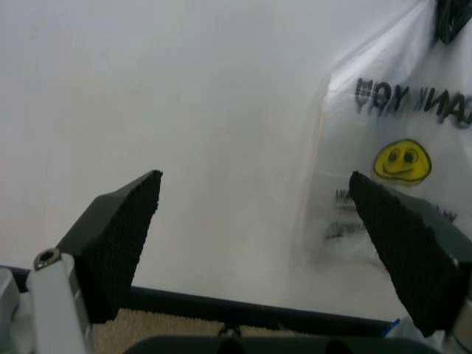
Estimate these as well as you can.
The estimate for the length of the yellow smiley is 9cm.
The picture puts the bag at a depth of 39cm.
